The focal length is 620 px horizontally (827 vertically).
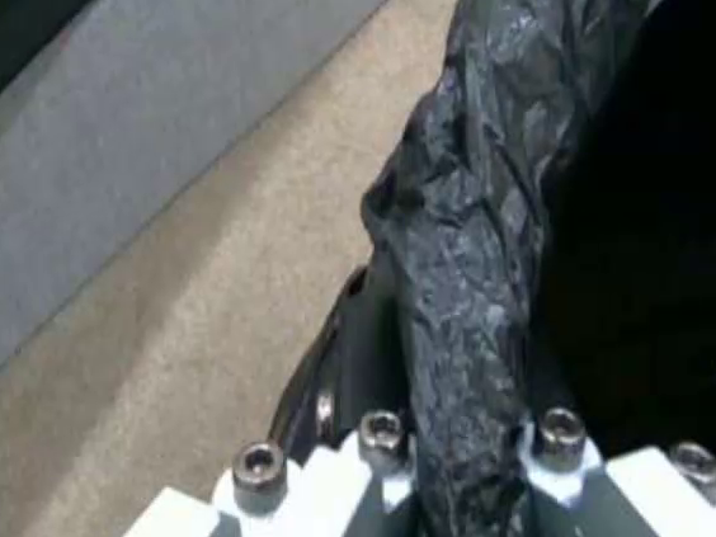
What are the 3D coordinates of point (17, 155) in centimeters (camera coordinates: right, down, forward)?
(-22.5, -5.6, 41.1)

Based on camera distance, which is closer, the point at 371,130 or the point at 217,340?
the point at 217,340

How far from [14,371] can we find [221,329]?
163 mm

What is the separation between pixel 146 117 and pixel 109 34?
2.64 inches

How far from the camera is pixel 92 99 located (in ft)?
1.444

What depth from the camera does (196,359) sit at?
0.496 metres

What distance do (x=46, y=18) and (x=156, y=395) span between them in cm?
21.8

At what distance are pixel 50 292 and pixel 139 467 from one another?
5.18 inches

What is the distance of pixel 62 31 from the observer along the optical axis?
39.8 centimetres

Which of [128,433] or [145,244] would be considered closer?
[128,433]

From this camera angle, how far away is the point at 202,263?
1.764 feet

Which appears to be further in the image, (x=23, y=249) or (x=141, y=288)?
(x=141, y=288)

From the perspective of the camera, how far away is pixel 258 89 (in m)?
0.585

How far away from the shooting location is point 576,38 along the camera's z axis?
4.72 inches

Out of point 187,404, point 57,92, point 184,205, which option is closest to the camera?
point 57,92

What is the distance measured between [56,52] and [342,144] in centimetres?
26.8

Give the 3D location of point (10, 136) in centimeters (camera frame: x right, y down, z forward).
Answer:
(-22.3, -6.4, 40.0)

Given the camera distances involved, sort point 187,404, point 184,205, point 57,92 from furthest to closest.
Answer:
1. point 184,205
2. point 187,404
3. point 57,92

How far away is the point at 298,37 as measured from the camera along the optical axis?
1.965ft

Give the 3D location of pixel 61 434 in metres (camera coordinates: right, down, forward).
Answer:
(-0.224, 0.095, 0.468)

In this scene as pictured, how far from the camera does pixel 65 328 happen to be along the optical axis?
0.507m

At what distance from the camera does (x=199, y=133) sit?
0.547 m

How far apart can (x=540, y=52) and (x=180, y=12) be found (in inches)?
16.13
